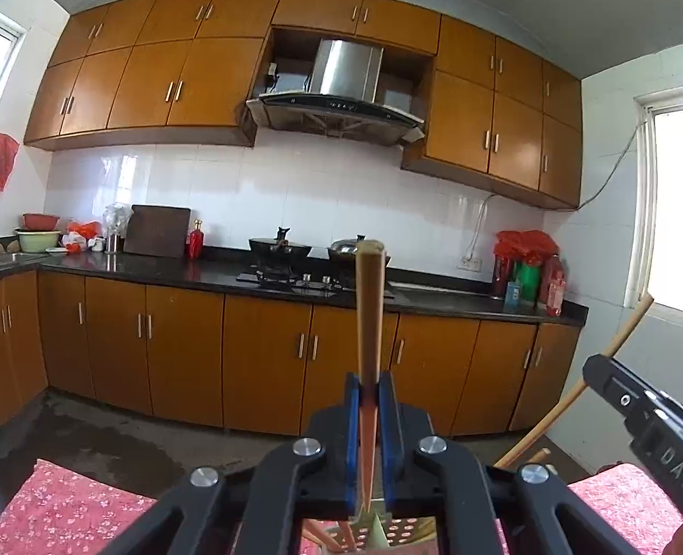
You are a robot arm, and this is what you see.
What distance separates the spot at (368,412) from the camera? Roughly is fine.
roughly 11 cm
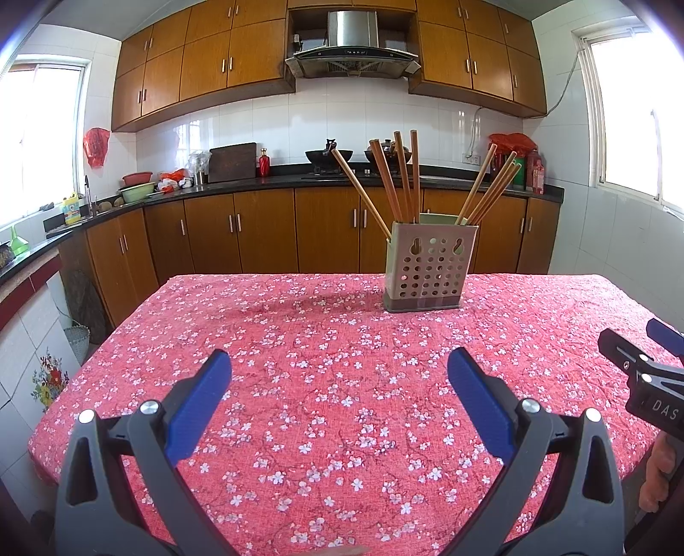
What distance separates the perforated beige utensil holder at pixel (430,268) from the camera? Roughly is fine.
roughly 38 cm
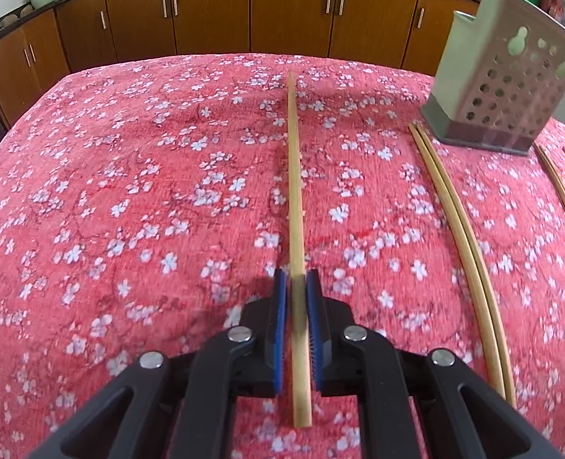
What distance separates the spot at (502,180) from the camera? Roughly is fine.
roughly 18 cm
